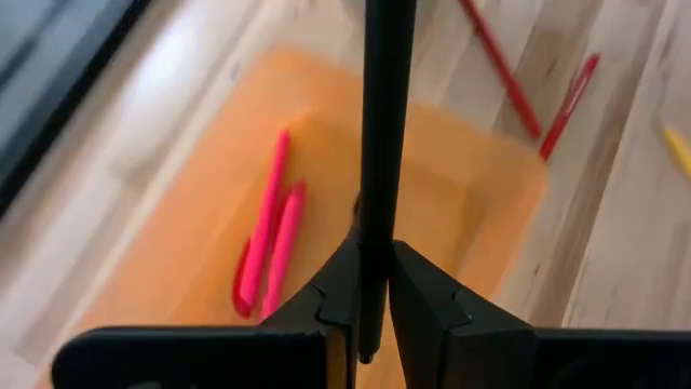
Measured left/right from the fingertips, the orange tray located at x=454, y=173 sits seven centimetres to the right.
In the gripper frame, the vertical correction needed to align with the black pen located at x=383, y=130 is four centimetres up.
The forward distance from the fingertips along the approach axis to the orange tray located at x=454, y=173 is fifteen centimetres.
